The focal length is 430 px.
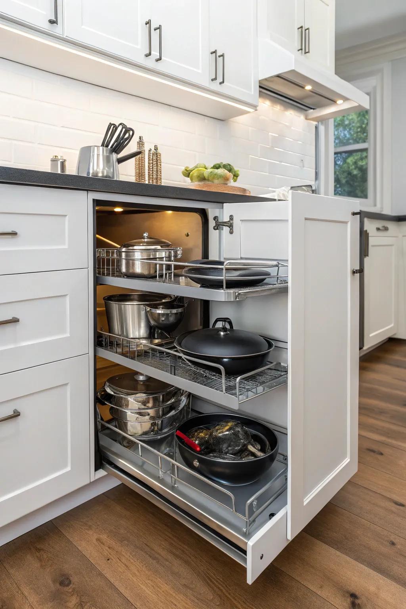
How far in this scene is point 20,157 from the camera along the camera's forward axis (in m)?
1.61

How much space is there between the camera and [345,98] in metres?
2.65

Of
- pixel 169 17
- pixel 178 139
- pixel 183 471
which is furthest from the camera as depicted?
pixel 178 139

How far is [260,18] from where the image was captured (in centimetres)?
220

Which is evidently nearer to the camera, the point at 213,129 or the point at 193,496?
the point at 193,496

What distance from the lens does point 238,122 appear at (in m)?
2.50

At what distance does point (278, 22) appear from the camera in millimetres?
2281

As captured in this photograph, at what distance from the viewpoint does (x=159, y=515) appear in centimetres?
133

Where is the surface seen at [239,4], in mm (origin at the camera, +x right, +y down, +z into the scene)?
(176, -1438, 2084)

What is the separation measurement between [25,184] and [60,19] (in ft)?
2.42

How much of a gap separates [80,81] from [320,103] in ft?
5.52

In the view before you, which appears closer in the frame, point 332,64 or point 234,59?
point 234,59

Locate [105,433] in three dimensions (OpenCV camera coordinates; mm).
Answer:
(-309, 409, 1374)

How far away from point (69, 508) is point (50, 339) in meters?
0.57

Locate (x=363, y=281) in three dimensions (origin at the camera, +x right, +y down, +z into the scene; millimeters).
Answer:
(1082, -154, 2932)

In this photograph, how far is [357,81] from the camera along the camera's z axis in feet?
13.0

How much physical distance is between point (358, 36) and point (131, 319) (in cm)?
356

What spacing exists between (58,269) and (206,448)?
645 millimetres

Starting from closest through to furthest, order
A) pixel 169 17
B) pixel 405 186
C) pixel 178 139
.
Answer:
pixel 169 17 < pixel 178 139 < pixel 405 186

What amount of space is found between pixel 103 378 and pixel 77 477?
0.63 m

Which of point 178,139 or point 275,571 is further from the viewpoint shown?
point 178,139

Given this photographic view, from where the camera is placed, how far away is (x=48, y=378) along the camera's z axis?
116cm

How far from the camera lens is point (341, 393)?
4.09 ft
